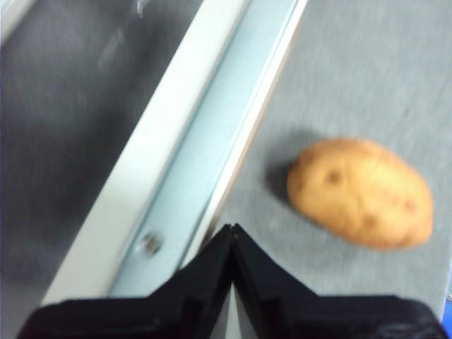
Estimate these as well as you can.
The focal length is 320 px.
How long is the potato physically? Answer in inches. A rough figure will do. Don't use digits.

Four inches

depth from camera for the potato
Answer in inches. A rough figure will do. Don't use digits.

Seven inches

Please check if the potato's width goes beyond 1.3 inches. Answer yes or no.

Yes

